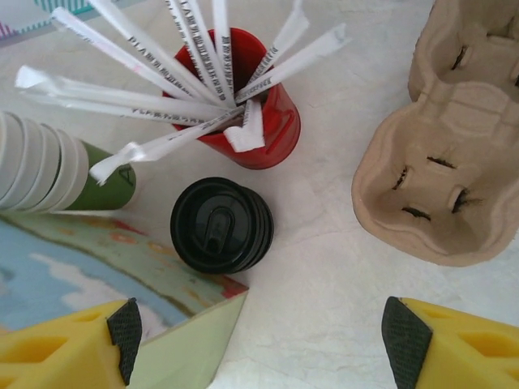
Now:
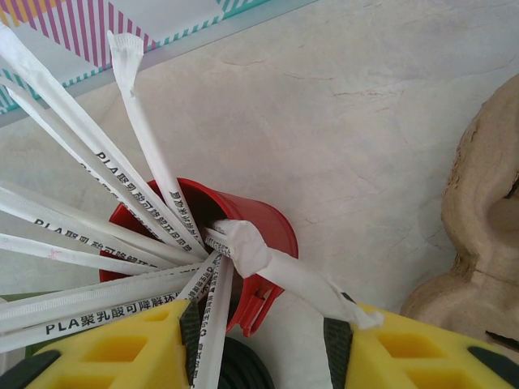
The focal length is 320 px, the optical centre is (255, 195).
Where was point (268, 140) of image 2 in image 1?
hidden
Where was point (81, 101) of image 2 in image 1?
[128, 11]
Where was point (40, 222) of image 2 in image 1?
[133, 40]
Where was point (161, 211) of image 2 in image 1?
[211, 57]
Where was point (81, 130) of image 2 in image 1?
out of view
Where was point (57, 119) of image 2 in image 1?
out of view
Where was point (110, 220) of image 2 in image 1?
[175, 57]
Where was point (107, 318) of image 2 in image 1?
[169, 118]
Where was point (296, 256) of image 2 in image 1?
[299, 129]
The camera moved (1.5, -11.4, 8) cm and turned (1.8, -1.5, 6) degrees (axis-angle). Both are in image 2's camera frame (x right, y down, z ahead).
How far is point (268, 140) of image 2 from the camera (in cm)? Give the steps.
Match in image 1: hidden, so can't triangulate
Estimated depth ≈ 28.5 cm
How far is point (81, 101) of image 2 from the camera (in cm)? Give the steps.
Match in image 1: (128, 11)
Lens distortion: small
Corrected for the turn = (128, 11) rotated by (-1.8, 1.5, -6) degrees = (122, 39)
Shift in y = 39 - 101 = -62 px
Pixels from centre = 39 - 195 = -156 px
Depth = (focal length · move down - pixels from centre · move ahead) / shift = (320 · (-11.4) - (-156) · 8) / (-62) = (-3648 - (-1248)) / (-62) = -2400 / (-62) = 38.7 cm
